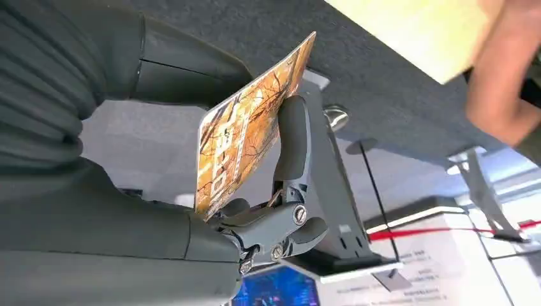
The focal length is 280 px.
| the surface at (499, 264) camera depth (m) | 4.4 |
| farther of the surface at (445, 262) and the surface at (317, 151) | surface at (445, 262) |
| camera-to-surface at (423, 278) distance (m) | 4.4 |
| depth reading for the surface at (427, 259) (m) | 4.4 |
| measured depth of the surface at (291, 44) (m) | 1.3 |
